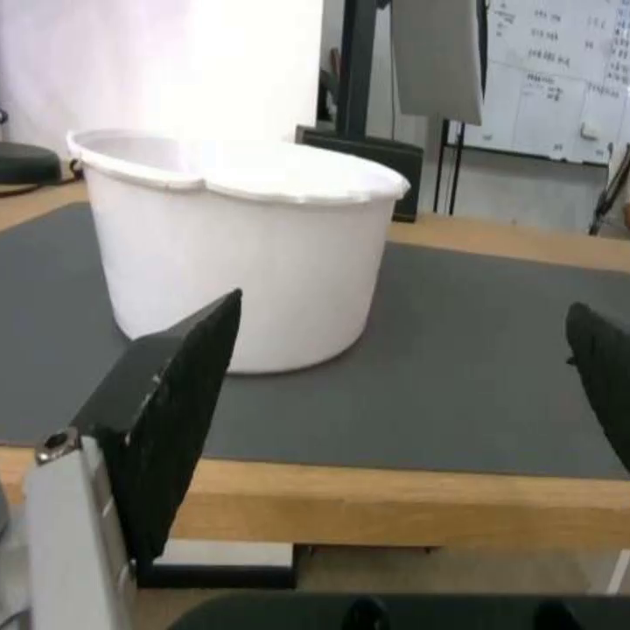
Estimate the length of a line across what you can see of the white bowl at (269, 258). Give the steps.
Physical size ≈ 17.8 cm
Endpoints: (100, 245), (378, 267)
Apparent size = √((378 - 100)² + (267 - 245)²) = 279 px
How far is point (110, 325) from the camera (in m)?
0.304
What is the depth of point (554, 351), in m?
0.372
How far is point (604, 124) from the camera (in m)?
3.047
